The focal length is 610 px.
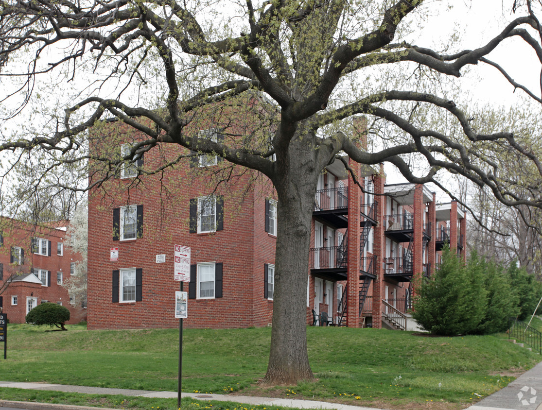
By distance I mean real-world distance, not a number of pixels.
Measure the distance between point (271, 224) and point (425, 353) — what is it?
10435mm

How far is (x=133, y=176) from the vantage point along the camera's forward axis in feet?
91.5

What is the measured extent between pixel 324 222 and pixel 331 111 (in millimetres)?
17829

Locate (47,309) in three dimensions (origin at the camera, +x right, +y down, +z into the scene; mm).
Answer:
(-11048, 5176, 30266)

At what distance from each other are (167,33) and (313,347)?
42.6 feet

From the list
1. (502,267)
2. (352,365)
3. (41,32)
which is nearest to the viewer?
(41,32)

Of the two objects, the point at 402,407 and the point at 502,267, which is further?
the point at 502,267

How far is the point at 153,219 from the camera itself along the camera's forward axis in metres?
28.1

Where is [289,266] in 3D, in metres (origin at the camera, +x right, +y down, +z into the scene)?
(0.43, 1.39, 13.74)

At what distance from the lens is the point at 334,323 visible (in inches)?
1236

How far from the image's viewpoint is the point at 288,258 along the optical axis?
13.8m

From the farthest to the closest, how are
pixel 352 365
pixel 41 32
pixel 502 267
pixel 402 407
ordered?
pixel 502 267 → pixel 352 365 → pixel 41 32 → pixel 402 407

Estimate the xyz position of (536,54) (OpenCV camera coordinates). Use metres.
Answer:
(5.33, -3.03, 12.28)

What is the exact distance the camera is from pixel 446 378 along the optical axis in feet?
47.3

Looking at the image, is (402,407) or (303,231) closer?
(402,407)

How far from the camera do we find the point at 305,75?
1348 centimetres

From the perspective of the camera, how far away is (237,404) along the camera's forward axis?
1046 centimetres

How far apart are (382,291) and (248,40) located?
76.3 ft

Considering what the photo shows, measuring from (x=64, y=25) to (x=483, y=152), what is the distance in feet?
34.5

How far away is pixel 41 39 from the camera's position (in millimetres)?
12445

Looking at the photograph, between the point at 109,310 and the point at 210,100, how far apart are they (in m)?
17.3

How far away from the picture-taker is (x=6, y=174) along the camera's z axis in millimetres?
13711

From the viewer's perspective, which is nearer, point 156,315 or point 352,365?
point 352,365
